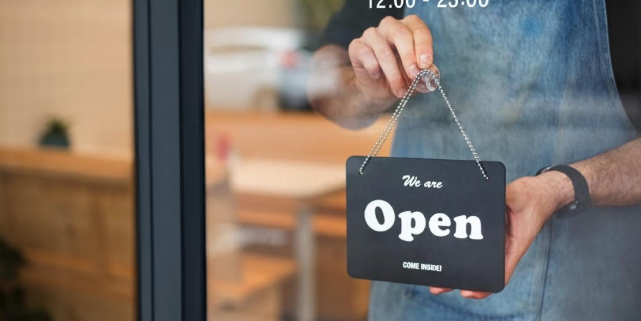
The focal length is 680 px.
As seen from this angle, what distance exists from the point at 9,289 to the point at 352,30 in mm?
1283

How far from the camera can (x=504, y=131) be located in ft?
2.88

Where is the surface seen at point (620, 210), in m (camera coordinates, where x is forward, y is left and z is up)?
(0.84, -0.37, -0.06)

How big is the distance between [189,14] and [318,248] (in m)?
0.42

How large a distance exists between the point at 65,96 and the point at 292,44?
975 millimetres

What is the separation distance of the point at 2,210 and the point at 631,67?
5.11 feet

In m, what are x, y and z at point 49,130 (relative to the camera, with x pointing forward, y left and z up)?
(1.76, 0.70, 0.08)

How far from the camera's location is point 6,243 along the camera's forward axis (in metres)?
1.76

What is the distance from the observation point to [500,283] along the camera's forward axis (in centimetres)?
86

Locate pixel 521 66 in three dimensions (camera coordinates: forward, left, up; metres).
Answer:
(0.86, -0.26, 0.12)

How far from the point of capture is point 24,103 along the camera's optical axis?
1720 mm

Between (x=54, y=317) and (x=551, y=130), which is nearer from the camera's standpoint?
(x=551, y=130)

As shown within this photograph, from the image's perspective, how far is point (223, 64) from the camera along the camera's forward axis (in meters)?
1.09

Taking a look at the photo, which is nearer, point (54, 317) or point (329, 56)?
point (329, 56)

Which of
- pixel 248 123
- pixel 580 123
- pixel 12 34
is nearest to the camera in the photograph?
pixel 580 123

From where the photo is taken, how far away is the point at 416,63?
0.92 meters

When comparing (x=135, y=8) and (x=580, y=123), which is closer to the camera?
(x=580, y=123)

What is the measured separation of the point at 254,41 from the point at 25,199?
99 cm

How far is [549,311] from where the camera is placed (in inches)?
35.0

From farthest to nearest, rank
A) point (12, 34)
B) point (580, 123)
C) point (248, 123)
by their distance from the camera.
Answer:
point (12, 34) → point (248, 123) → point (580, 123)

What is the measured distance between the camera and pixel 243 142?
1.08 m

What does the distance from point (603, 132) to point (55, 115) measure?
4.56 feet

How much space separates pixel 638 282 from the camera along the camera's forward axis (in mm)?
841
